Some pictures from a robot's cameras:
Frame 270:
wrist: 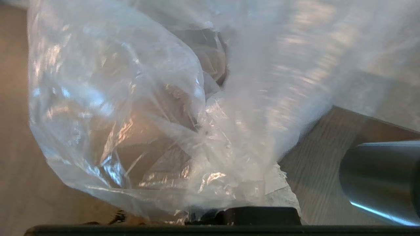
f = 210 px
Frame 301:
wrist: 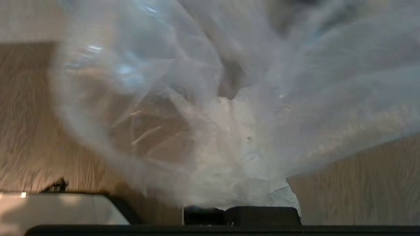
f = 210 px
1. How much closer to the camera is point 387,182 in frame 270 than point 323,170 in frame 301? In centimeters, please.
20.6 centimetres
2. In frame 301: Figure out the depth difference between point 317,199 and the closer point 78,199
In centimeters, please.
Around 23.0 centimetres
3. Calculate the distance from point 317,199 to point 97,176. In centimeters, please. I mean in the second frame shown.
Around 68.5 centimetres
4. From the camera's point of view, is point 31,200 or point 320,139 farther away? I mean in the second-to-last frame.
Point 31,200
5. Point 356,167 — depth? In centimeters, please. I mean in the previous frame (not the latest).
Around 57.9 centimetres
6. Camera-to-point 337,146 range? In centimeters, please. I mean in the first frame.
Around 67.4 centimetres
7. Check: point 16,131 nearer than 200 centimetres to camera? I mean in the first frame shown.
Yes
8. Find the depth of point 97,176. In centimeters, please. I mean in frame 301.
Around 66.1 centimetres
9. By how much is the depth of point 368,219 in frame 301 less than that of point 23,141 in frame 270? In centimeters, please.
30.3 centimetres
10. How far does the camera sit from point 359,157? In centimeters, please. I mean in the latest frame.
Around 68.5 centimetres
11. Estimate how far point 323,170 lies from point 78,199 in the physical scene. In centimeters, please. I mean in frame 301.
Around 66.8 centimetres
